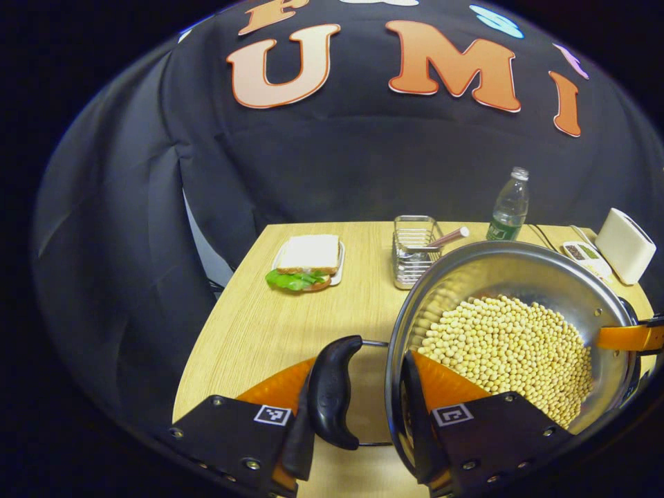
the steel pot seen at x=526, y=273 depth (from camera):
16 centimetres
the spot at pixel x=407, y=167 camera distance:
49 centimetres
the spot at pixel x=521, y=370 vs the spot at pixel x=325, y=408 closest:
the spot at pixel x=325, y=408
viewer distance to the spot at pixel x=463, y=164:
45 centimetres
the spot at pixel x=440, y=162 z-depth:
46 centimetres
the spot at pixel x=472, y=403 or the spot at pixel x=273, y=138 in front:
the spot at pixel x=472, y=403
